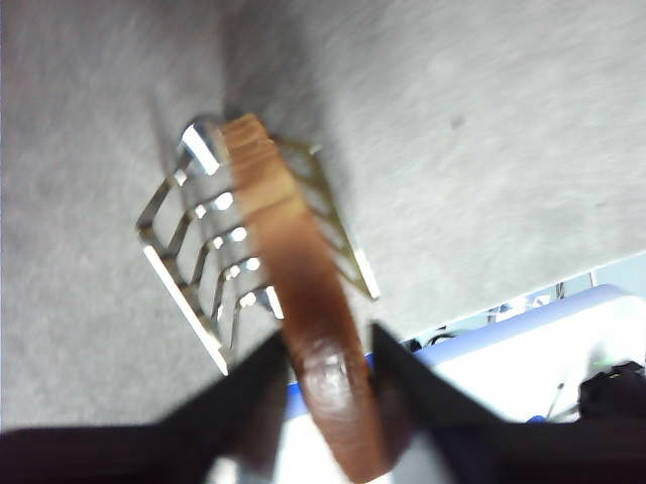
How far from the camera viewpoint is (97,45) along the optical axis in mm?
202

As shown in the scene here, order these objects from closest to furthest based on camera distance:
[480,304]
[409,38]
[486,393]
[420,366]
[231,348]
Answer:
[420,366] → [409,38] → [231,348] → [480,304] → [486,393]

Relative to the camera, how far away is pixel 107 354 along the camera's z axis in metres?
0.25

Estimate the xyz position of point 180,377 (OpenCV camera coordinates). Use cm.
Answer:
(-8.7, 7.8, 26.6)

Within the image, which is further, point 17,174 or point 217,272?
point 217,272

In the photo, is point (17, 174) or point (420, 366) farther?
point (17, 174)

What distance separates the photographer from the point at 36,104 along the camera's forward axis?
20.3cm

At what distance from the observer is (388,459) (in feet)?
0.36

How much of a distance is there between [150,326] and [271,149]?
0.16 meters

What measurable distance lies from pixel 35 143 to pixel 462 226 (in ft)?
0.76

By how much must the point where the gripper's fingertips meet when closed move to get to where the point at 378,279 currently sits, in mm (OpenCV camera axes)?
(29, -4, 148)

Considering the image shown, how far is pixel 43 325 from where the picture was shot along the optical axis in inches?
9.25

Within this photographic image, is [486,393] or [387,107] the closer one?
[387,107]

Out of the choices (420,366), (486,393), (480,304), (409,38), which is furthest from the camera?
(486,393)

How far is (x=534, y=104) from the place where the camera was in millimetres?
269

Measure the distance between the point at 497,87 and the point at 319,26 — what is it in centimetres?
10.7

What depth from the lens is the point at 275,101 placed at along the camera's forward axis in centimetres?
23.0

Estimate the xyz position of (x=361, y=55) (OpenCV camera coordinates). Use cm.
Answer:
(1.6, -9.5, 23.4)

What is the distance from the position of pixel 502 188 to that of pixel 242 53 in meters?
0.17

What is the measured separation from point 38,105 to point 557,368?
0.37 m

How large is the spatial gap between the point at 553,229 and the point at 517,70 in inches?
4.24

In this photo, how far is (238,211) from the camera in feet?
0.80

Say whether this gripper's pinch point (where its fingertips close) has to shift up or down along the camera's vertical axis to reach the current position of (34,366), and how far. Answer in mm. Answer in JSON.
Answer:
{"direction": "down", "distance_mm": 38}

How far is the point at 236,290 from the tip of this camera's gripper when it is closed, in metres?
0.14

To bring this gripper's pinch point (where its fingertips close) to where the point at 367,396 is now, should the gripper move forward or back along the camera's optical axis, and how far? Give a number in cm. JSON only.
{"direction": "back", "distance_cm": 2.3}

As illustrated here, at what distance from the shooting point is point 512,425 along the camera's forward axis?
0.06 meters

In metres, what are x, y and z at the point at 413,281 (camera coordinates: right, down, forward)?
(0.052, 0.025, 0.288)
